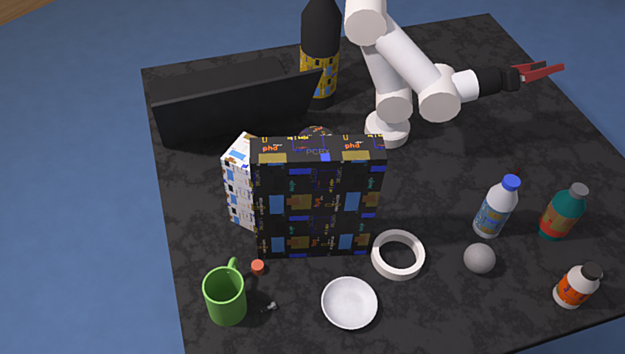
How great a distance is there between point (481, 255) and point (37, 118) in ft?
6.225

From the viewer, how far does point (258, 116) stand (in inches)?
43.76

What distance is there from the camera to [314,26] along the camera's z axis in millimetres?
1025

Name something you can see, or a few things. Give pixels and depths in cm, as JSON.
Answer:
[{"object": "cylinder", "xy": [257, 267], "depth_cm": 90.5}, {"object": "box", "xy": [315, 193], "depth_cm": 79.1}]

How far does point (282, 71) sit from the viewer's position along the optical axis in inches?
50.20

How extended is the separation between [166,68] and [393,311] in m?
0.839

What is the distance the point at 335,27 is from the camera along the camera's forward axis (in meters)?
1.036

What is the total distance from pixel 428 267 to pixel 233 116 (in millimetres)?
509

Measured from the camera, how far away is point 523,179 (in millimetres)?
1090

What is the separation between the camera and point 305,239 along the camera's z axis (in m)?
0.895

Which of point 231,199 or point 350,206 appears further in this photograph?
point 231,199

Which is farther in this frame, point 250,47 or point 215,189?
point 250,47

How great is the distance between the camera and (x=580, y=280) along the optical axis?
0.844 metres

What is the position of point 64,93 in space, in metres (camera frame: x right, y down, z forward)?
(-1.082, -0.365, 2.160)

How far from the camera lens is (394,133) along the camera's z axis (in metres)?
1.116

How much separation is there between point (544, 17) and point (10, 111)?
2.660 metres

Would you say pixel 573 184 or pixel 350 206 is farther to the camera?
pixel 573 184

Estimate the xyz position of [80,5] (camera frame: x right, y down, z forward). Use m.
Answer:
(-1.211, -0.896, 2.587)
